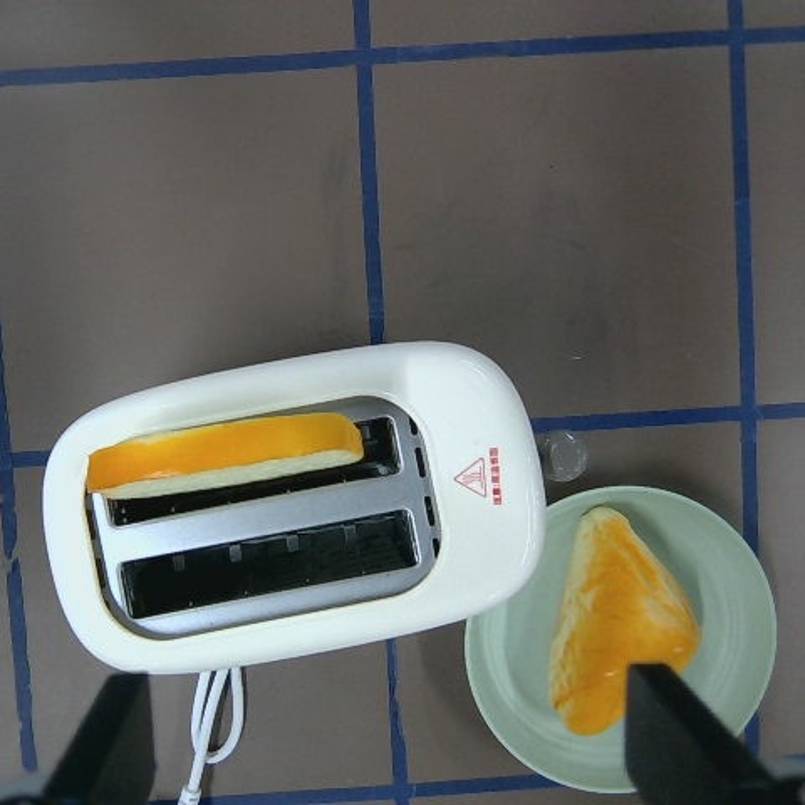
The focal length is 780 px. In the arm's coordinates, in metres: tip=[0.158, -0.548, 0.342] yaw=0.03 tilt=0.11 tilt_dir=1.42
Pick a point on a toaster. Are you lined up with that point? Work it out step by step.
Toaster: pixel (406, 540)
Spot straight below the gripper: (345, 526)
Gap right in the picture ≈ 0.027 m
Gap up in the picture ≈ -0.006 m
Picture right, in the arm's axes = (cos(yaw), sin(yaw)) = (cos(0.03), sin(0.03)) = (1.000, 0.030)
Picture up, in the arm's axes = (-sin(yaw), cos(yaw)) = (-0.030, 1.000)
Move = gap right · picture right + gap up · picture up = 0.027 · (1.000, 0.030) + (-0.006) · (-0.030, 1.000) = (0.027, -0.005) m
New position = tip + move = (0.158, -0.548) + (0.027, -0.005) = (0.185, -0.553) m
Distance to move = √(0.027² + (-0.005)²) = 0.027 m
Lined up (within 0.02 m)? 0.027 ≥ 0.02, so no
